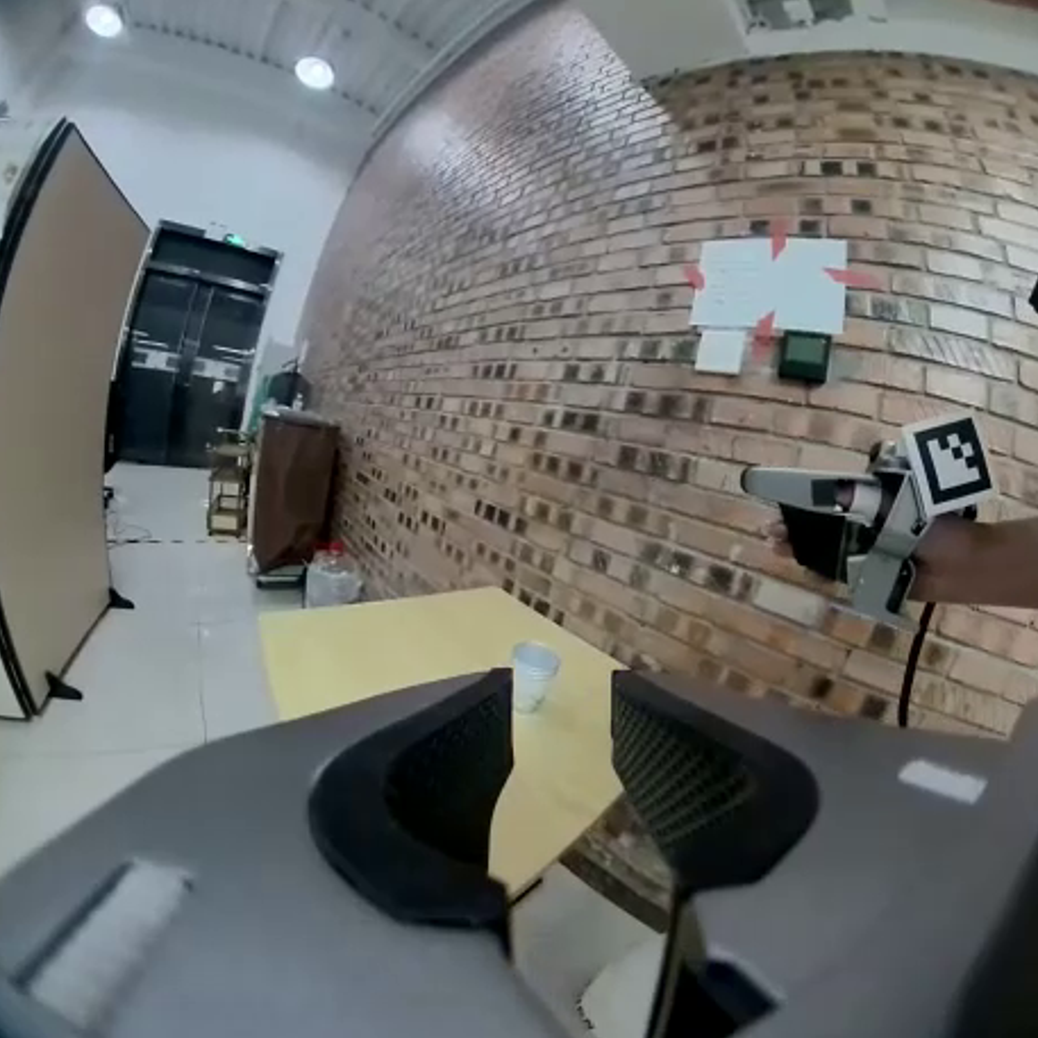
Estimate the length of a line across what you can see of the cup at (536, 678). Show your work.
Real span ≈ 10.1 cm
Endpoints: (536, 643), (536, 709)
Span in pixels = 709 - 643 = 66 px
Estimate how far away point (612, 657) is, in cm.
72.7
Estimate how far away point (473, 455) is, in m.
1.062
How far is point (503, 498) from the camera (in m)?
0.968
